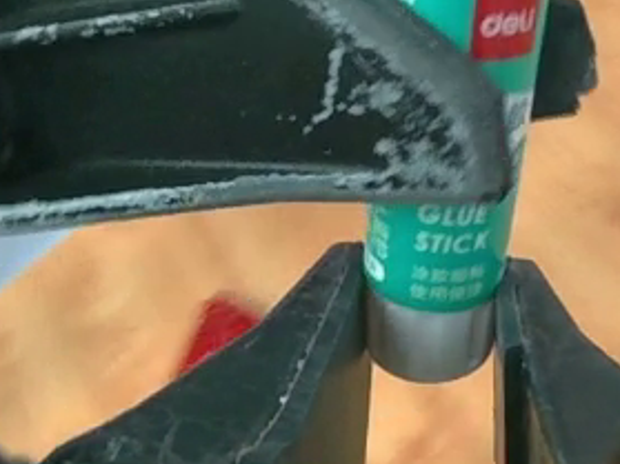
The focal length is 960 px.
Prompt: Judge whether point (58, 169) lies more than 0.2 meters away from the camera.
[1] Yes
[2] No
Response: [2]

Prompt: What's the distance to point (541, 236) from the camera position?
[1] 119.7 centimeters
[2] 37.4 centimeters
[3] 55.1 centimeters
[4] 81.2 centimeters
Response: [3]

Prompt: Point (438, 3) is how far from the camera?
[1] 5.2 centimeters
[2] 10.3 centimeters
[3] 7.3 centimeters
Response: [2]

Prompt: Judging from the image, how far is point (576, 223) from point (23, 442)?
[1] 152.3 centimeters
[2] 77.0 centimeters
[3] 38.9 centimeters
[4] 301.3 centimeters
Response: [3]

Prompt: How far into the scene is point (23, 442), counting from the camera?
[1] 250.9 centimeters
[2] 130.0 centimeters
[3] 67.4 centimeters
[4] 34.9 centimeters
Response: [3]

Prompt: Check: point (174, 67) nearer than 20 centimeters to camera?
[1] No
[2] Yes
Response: [2]

